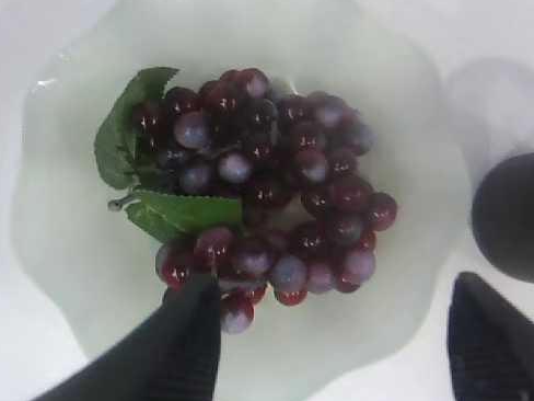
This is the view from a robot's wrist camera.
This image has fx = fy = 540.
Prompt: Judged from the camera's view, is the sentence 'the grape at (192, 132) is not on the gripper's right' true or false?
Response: true

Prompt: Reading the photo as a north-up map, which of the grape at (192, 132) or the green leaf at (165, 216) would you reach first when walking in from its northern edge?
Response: the grape

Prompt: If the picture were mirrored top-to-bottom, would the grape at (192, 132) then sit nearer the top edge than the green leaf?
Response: no

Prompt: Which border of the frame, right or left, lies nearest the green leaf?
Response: left

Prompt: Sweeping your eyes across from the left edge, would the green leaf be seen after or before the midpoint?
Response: before

